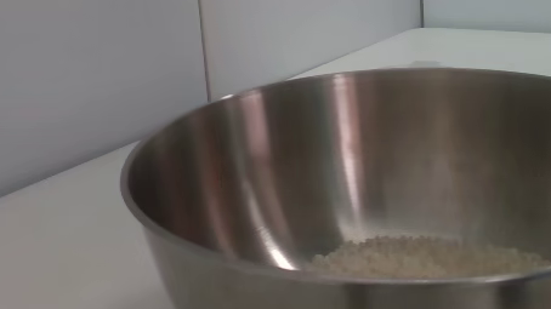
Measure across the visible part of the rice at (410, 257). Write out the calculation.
Actual size ~ 10.7 cm
Opposite edges: (314, 257), (541, 257)
Size in pixels = 541 - 314 = 227 px
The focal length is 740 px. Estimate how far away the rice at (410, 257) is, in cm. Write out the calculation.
Distance from the camera = focal length * actual size / size in pixels = 740 * 10.7 / 227 = 34.9 cm
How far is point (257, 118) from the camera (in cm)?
36.9
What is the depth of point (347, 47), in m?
0.83
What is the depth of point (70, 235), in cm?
43.4
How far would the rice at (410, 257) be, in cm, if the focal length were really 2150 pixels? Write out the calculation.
Distance from the camera = focal length * actual size / size in pixels = 2150 * 10.7 / 227 = 101.3 cm
